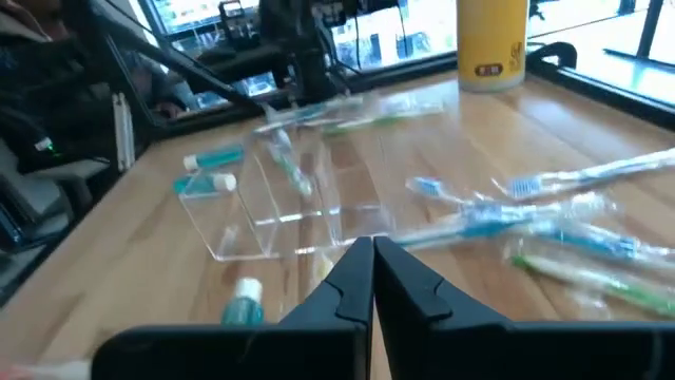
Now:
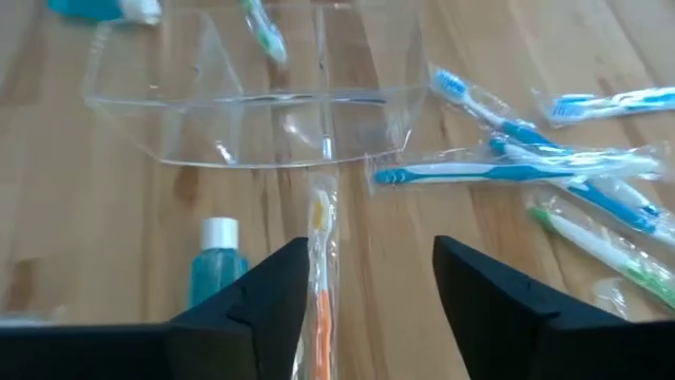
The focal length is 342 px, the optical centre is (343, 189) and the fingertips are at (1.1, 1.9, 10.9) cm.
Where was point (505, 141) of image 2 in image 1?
[473, 211]
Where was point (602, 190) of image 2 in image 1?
[569, 231]
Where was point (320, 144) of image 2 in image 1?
[330, 235]
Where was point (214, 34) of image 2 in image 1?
[267, 188]
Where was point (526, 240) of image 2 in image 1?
[512, 283]
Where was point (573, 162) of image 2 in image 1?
[531, 213]
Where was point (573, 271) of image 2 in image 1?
[562, 302]
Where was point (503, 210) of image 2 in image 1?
[486, 262]
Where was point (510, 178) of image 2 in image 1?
[480, 234]
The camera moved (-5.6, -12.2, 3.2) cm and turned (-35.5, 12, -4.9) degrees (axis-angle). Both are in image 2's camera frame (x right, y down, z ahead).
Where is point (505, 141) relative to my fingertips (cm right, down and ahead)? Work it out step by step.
Match in image 1: (473, 211)
Lens distortion: small
Corrected for the turn = (473, 211) rotated by (35.5, -12, 4.9) degrees = (415, -8)
Parallax in y = -8 - 141 = -149 px
Pixels from centre = -8 - 189 = -197 px
Depth = (focal length * move down - pixels from centre * move ahead) / parallax = (342 * (-12.2) - (-197) * 3.2) / (-149) = (-4172.4 - (-630.4)) / (-149) = -3542 / (-149) = 23.8 cm
Right of the camera = (x - centre x) * depth / focal length = (505 - 343) * 23.8 / 342 = 11.3 cm
Down from the camera = (y - centre y) * depth / focal length = (141 - 189) * 23.8 / 342 = -3.3 cm
From the fingertips = (right, down, depth) - fingertips = (11.3, -3.3, 23.8) - (1.1, 1.9, 10.9) = (10.2, -5.2, 12.9) cm
Would closing now pinch that exact spot? no
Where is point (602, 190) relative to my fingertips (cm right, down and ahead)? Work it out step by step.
Match in image 1: (569, 231)
Lens distortion: small
Corrected for the turn = (569, 231) rotated by (35.5, -12, 4.9) degrees = (498, 28)
Parallax in y = 28 - 190 = -162 px
Pixels from centre = 28 - 189 = -161 px
Depth = (focal length * move down - pixels from centre * move ahead) / parallax = (342 * (-12.2) - (-161) * 3.2) / (-162) = (-4172.4 - (-515.2)) / (-162) = -3657.2 / (-162) = 22.6 cm
Right of the camera ~ 17.3 cm
Down from the camera ~ 0.1 cm
From the fingertips = (right, down, depth) - fingertips = (17.3, 0.1, 22.6) - (1.1, 1.9, 10.9) = (16.2, -1.8, 11.7) cm
Would closing now pinch that exact spot? no
